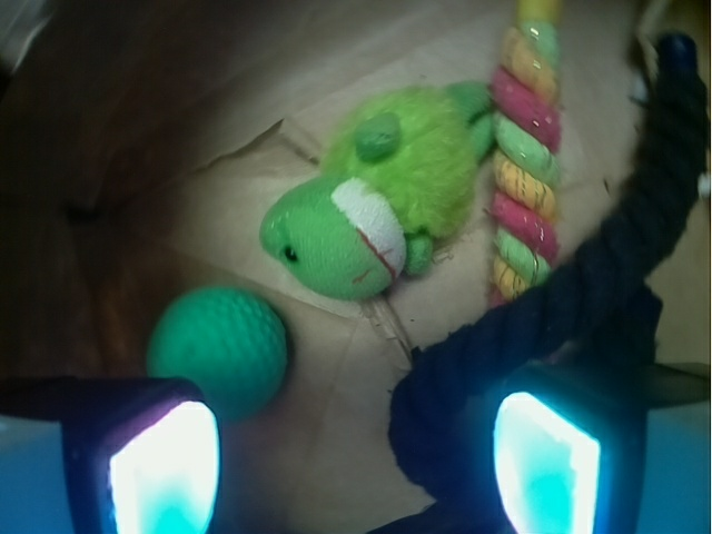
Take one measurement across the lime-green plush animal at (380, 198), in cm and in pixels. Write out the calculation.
Physical size ≈ 7.2 cm
Opposite edges: (308, 286), (477, 84)
Apparent size = √((477 − 308)² + (286 − 84)²) = 263 px
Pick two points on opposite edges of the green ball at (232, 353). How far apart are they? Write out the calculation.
Physical size ≈ 3.8 cm
Opposite edges: (165, 313), (280, 382)
Apparent size = √((280 − 165)² + (382 − 313)²) = 134 px
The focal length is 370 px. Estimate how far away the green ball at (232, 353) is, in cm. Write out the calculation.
Depth = focal length × physical size ÷ apparent size = 370 × 3.8 ÷ 134 = 10.5 cm
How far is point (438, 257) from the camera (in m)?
0.115
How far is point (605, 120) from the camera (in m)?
0.103
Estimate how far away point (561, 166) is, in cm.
10.6
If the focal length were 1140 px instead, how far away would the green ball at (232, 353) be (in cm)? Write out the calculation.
Depth = focal length × physical size ÷ apparent size = 1140 × 3.8 ÷ 134 = 32.3 cm
